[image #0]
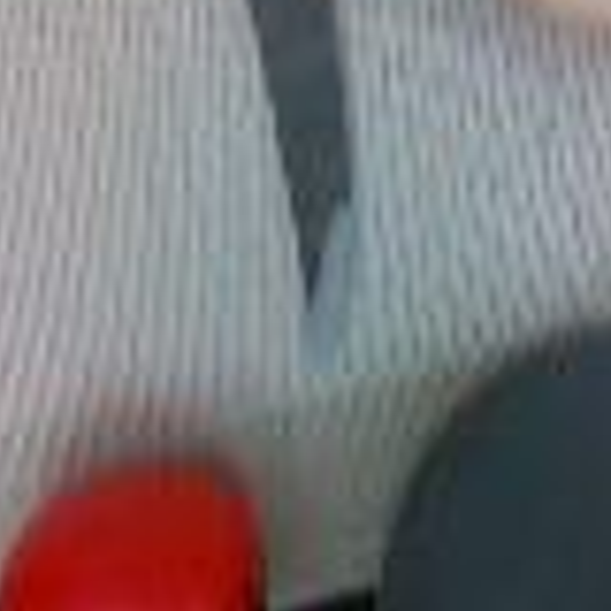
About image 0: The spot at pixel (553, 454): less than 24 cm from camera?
Yes
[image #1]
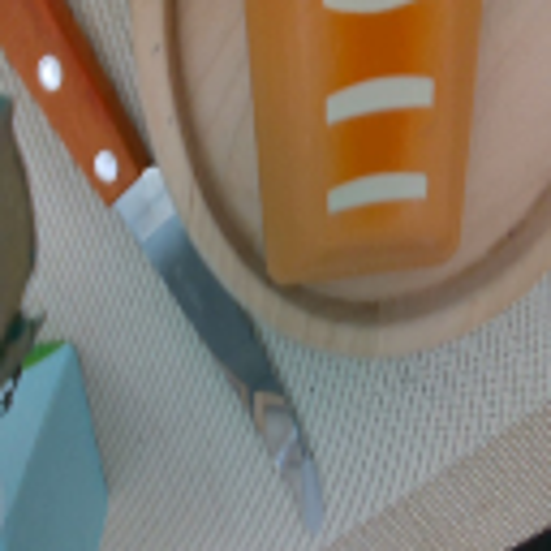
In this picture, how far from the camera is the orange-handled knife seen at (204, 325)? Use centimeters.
15.0 cm
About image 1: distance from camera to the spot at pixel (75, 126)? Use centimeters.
13.5 cm
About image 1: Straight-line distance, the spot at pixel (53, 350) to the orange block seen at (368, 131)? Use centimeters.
10.6 cm
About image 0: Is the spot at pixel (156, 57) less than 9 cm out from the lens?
No
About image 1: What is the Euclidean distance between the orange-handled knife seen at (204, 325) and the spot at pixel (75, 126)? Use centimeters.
5.2 cm
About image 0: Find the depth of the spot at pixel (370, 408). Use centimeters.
19.9 cm
